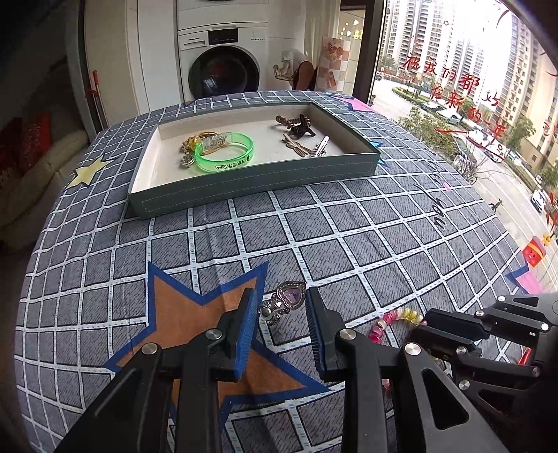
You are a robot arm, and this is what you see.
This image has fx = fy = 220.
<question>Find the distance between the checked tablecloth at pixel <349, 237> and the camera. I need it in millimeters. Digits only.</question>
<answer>192</answer>
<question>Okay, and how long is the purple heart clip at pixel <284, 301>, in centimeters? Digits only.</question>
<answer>3.3</answer>
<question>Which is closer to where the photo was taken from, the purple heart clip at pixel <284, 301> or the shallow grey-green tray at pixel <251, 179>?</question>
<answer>purple heart clip</answer>
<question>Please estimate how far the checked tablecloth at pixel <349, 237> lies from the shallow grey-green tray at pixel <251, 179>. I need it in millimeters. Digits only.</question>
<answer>109</answer>
